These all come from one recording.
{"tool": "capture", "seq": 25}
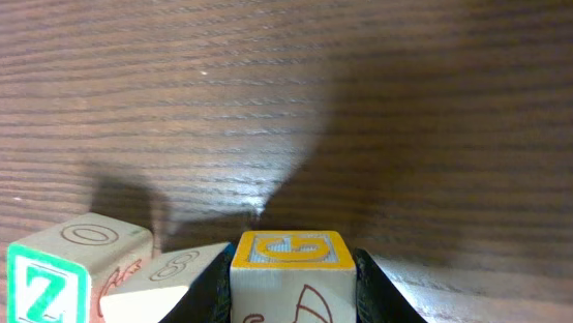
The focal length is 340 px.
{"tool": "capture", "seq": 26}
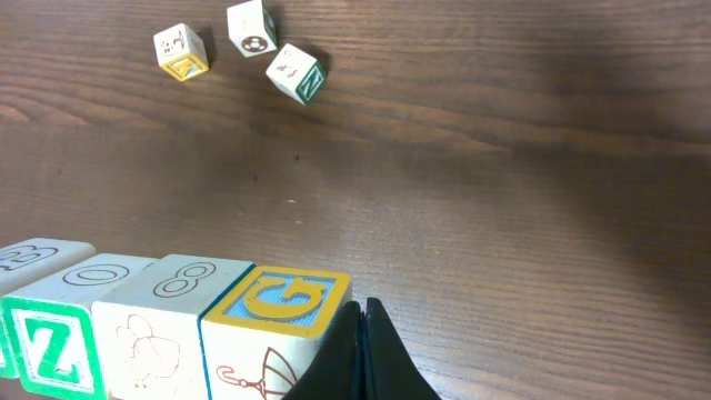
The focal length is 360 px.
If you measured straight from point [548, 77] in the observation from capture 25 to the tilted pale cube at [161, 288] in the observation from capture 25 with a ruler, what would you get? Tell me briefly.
About 117 millimeters.

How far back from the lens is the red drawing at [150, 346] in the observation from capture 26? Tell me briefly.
86 millimeters.

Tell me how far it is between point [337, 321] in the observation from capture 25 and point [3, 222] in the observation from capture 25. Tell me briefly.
It comes to 146 millimeters.

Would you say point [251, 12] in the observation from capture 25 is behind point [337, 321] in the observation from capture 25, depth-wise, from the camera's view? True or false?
True.

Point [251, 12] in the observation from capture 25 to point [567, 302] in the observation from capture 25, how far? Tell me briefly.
It's about 124 millimeters.

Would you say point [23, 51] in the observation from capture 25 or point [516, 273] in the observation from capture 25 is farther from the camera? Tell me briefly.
Looks like point [23, 51] in the observation from capture 25.

